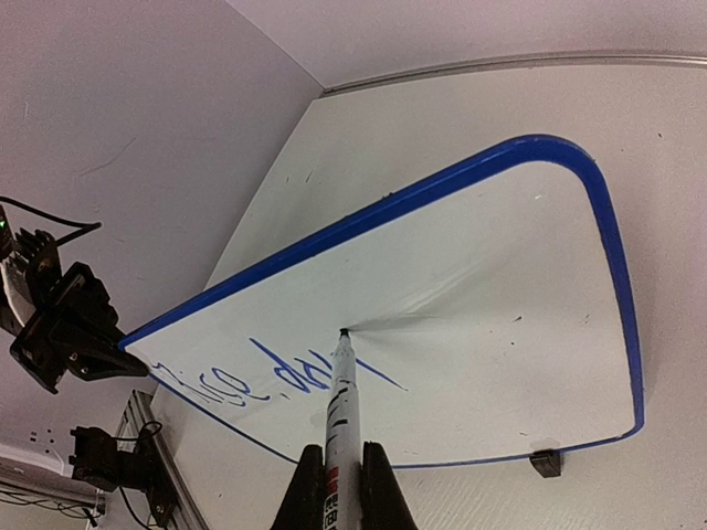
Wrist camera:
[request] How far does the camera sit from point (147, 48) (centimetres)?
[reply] 53.7 cm.
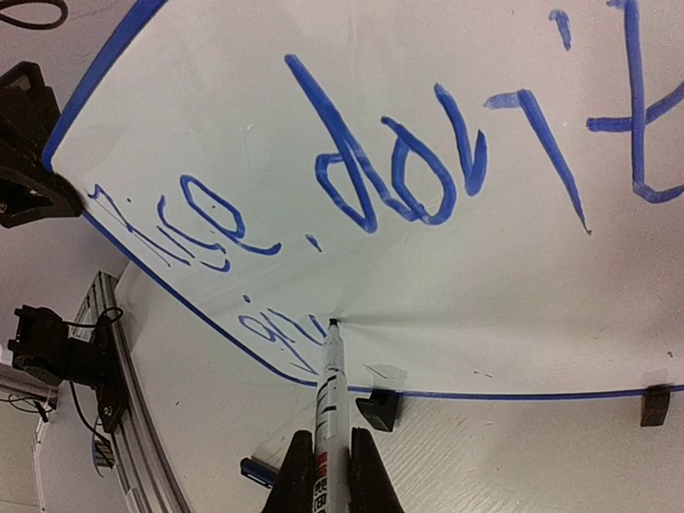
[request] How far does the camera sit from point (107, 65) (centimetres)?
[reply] 7.7 cm.
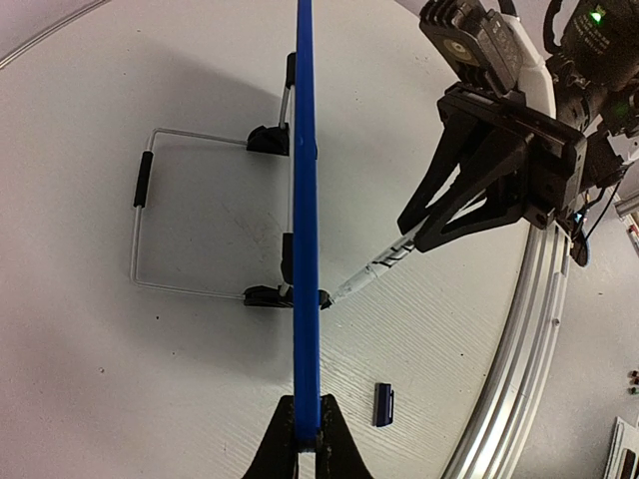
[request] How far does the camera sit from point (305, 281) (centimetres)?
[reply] 7.6 cm.
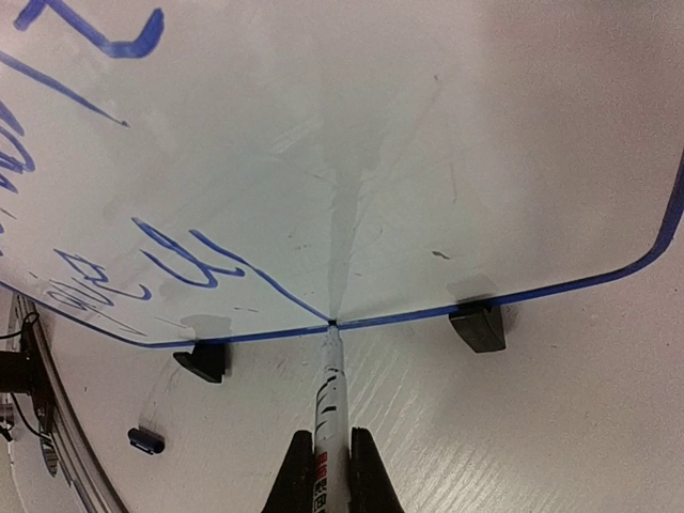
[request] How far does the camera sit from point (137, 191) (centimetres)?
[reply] 8.1 cm.
